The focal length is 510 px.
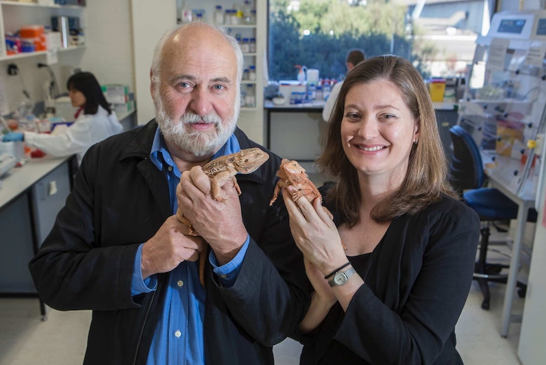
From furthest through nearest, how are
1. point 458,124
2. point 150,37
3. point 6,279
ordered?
point 150,37
point 458,124
point 6,279

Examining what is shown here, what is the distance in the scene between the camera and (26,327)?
3.56 metres

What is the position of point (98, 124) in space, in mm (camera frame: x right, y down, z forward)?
(-1502, -495, 4400)

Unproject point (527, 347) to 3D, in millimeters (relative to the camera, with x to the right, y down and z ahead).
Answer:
(1506, 975, 3028)

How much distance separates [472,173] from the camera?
151 inches

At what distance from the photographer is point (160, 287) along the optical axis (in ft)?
4.77

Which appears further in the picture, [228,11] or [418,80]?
[228,11]

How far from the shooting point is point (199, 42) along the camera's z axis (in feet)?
4.93

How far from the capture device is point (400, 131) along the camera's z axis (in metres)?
1.46

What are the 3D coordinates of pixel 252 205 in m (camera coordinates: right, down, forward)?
(-0.06, 0.07, 1.53)

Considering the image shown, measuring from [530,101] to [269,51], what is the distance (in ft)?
14.5

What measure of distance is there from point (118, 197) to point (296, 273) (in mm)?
573

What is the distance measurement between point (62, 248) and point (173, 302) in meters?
0.36

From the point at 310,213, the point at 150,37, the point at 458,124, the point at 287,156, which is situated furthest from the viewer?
the point at 287,156

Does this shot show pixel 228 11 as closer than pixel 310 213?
No

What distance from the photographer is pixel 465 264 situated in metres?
1.40

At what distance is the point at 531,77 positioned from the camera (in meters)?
3.77

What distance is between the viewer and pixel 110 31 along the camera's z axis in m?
6.39

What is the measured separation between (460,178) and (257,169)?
2885 millimetres

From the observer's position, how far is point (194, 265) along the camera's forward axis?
4.84 ft

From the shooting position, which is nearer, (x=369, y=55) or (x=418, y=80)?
(x=418, y=80)

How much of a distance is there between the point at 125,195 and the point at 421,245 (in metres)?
0.87

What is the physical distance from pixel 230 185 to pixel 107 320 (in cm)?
55
